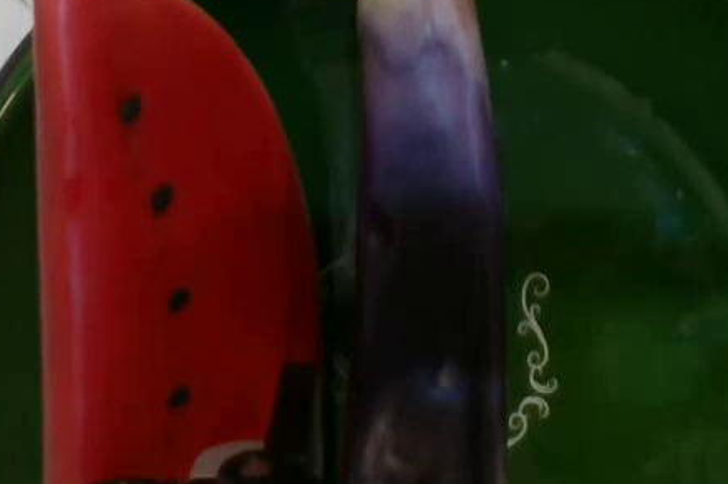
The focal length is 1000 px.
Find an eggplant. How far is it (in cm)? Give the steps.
Pixel: (443, 247)
Endpoints: (359, 208), (501, 208)
Size in pixels = 501 - 359 = 142 px
Real size: about 2.8 cm
Depth = focal length * real size / size in pixels = 1000 * 2.8 / 142 = 19.7 cm
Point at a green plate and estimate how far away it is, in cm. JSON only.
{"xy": [690, 126], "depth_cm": 22.4}
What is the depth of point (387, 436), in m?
0.188
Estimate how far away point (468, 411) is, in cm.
18.6
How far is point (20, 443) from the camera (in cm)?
23.9
